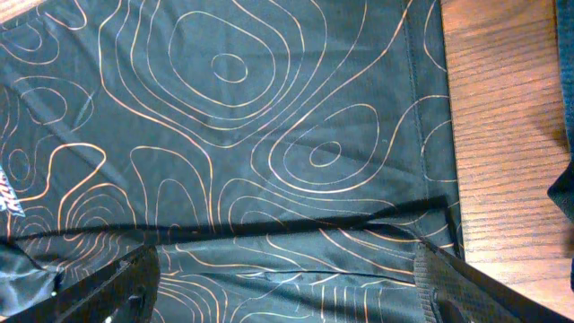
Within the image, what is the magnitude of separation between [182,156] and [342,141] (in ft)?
0.462

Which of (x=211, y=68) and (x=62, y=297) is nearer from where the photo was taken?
(x=62, y=297)

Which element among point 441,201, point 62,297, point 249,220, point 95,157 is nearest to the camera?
point 62,297

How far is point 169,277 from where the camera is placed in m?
0.313

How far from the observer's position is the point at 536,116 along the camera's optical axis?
0.165 metres

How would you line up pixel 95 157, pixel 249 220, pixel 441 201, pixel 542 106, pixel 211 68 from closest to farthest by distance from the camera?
pixel 542 106, pixel 441 201, pixel 211 68, pixel 249 220, pixel 95 157

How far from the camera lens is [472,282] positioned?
69 mm

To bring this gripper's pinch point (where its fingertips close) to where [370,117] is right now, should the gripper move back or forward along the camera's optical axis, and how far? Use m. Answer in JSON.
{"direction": "forward", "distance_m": 0.100}

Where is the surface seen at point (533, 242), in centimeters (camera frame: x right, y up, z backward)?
(16.0, -5.3, -18.5)

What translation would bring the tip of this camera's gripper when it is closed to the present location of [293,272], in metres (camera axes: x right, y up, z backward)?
(0.008, -0.064, -0.161)

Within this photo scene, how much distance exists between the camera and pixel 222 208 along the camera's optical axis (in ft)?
0.853

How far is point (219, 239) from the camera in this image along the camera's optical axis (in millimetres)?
272

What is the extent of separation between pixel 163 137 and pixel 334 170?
6.03 inches

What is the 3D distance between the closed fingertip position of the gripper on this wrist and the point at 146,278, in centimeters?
4.2

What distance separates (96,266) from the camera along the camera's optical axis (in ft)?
1.148

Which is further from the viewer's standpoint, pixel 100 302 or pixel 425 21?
pixel 425 21

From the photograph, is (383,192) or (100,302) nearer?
(100,302)

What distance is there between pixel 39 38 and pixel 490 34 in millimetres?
363

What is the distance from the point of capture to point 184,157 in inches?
10.12

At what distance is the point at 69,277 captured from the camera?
1.238 feet

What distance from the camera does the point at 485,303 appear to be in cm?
6.2

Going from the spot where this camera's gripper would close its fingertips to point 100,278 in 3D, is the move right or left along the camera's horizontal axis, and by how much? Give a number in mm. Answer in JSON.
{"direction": "left", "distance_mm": 45}

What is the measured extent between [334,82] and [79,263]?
0.380 m

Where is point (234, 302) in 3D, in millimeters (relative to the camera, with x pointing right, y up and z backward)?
(-50, -144, -292)

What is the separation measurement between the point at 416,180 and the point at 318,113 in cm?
8.1

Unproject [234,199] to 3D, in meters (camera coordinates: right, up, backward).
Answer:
(-0.043, -0.034, -0.253)

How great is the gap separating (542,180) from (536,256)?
0.053m
